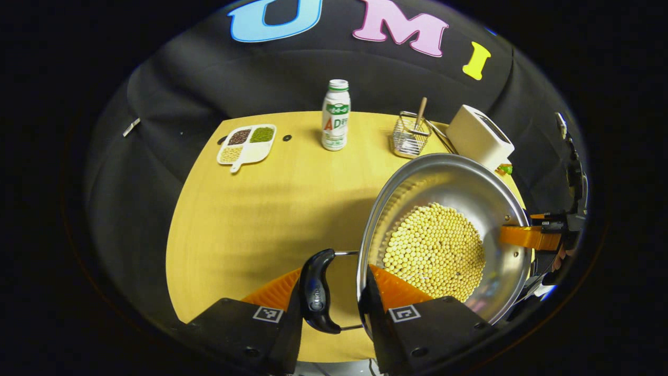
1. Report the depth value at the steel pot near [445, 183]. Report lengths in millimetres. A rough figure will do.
196 millimetres
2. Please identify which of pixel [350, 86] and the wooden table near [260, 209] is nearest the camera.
the wooden table near [260, 209]
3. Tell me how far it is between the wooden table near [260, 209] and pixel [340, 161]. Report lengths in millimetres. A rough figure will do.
219 millimetres
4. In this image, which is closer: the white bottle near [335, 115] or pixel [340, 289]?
pixel [340, 289]
